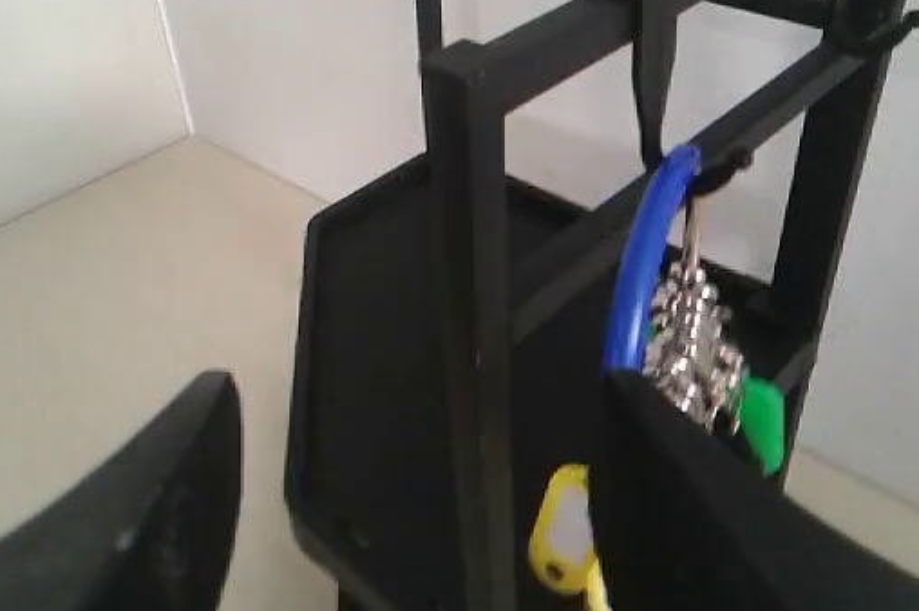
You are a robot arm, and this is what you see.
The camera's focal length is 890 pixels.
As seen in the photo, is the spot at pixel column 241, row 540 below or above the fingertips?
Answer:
The spot at pixel column 241, row 540 appears below the fingertips in the photo.
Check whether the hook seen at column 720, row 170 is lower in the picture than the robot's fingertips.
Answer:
No.
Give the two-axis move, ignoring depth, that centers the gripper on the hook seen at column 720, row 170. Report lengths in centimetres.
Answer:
Shift it 7.4 centimetres to the right and 0.1 centimetres up.
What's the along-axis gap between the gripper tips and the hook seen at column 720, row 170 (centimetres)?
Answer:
It's 10.5 centimetres.
